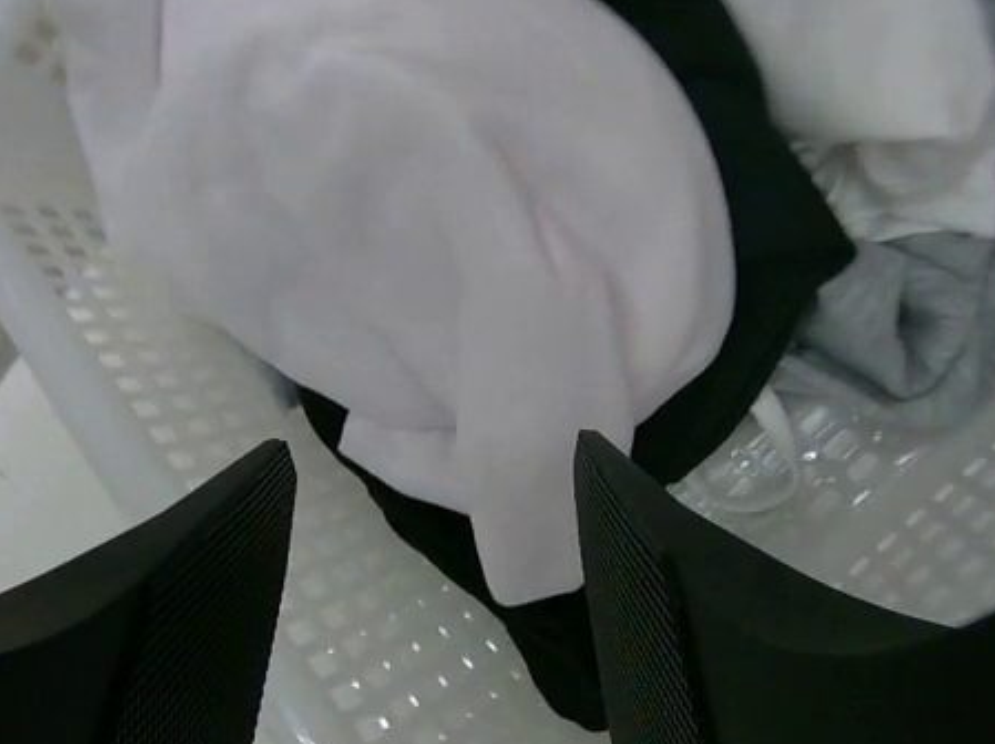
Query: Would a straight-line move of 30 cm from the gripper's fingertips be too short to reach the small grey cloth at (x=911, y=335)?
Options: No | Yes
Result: No
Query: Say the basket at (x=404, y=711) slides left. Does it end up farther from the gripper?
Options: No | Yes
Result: Yes
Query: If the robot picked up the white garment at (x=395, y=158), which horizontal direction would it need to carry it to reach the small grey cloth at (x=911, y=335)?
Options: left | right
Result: right
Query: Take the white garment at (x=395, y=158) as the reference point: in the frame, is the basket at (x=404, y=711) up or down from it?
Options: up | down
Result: down
